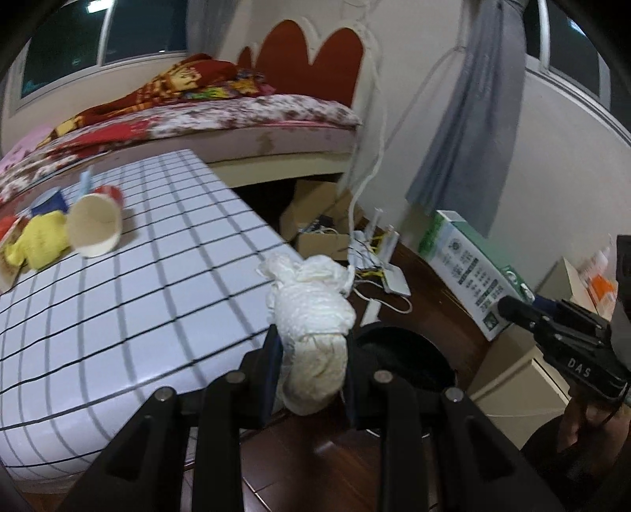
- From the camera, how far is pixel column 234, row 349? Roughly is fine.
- About 6 inches
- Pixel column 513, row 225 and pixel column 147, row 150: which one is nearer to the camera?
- Pixel column 147, row 150
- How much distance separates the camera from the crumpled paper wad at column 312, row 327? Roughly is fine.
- About 4 inches
